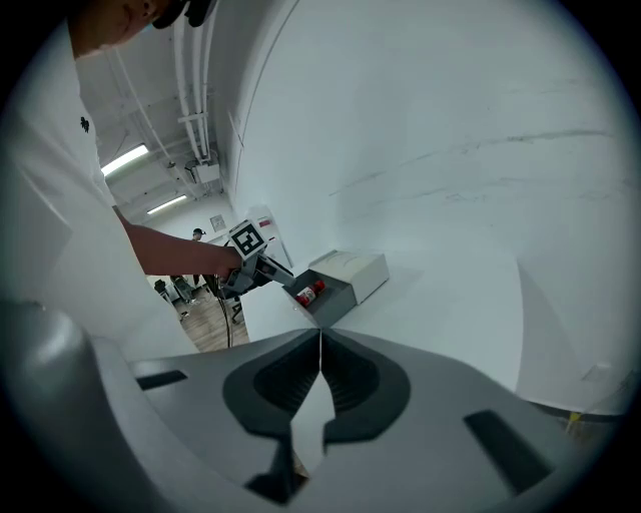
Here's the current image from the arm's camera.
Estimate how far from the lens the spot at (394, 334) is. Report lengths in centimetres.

22.8 centimetres

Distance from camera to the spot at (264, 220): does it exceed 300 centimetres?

no

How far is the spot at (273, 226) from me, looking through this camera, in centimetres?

144.7 centimetres

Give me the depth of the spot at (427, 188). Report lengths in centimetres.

35.3 centimetres

